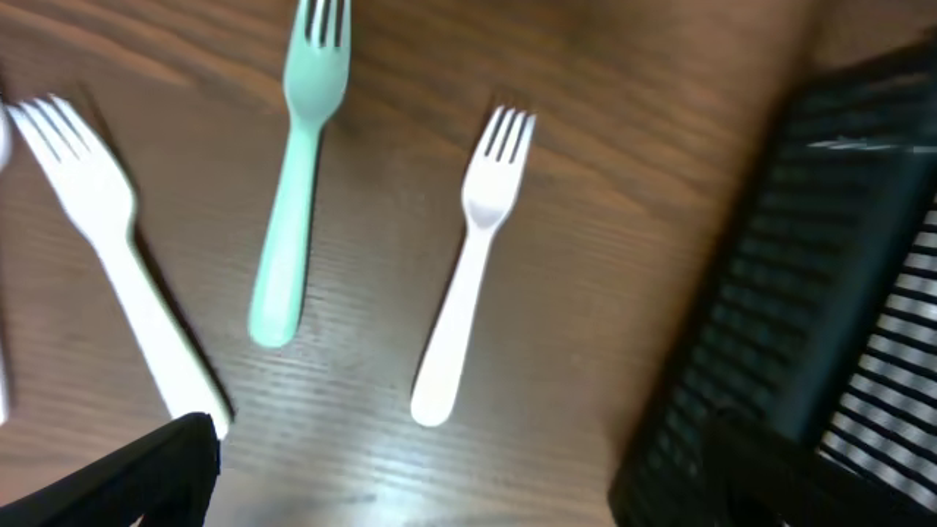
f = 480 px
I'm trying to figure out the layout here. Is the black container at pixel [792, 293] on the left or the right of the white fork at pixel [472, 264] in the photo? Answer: Right
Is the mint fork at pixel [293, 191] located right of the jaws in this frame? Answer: Nope
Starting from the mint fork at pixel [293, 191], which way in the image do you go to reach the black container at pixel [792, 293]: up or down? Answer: Down
